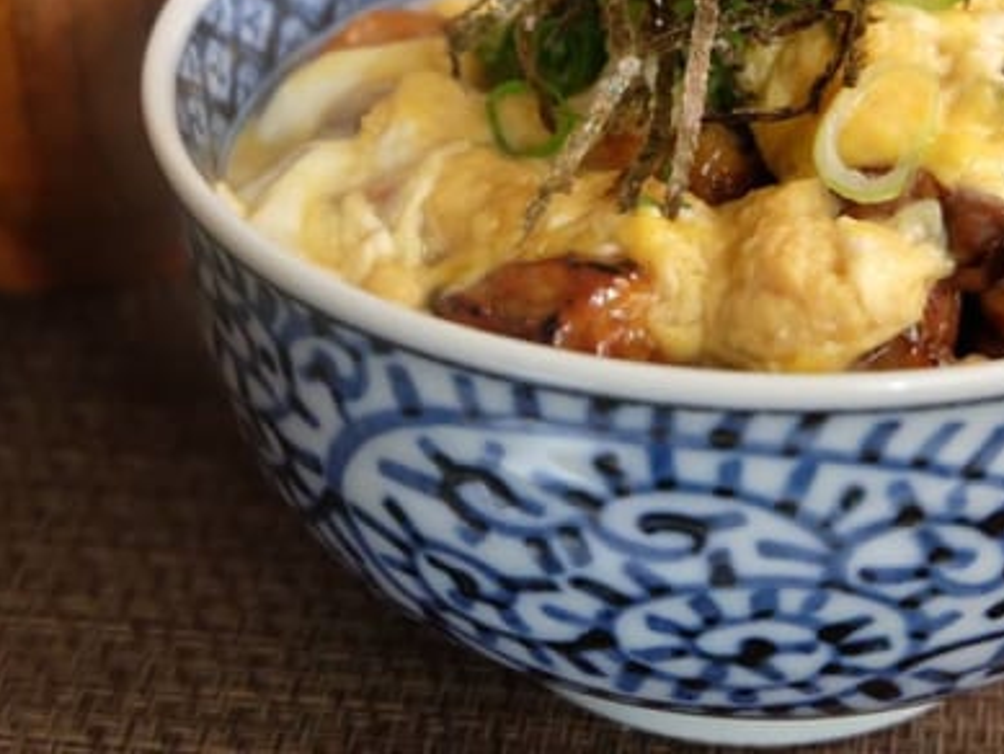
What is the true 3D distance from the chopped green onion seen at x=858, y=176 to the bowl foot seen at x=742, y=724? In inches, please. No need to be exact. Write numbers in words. three inches
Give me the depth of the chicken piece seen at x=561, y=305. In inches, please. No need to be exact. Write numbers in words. fourteen inches
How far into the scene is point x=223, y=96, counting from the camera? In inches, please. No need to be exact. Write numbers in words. sixteen inches
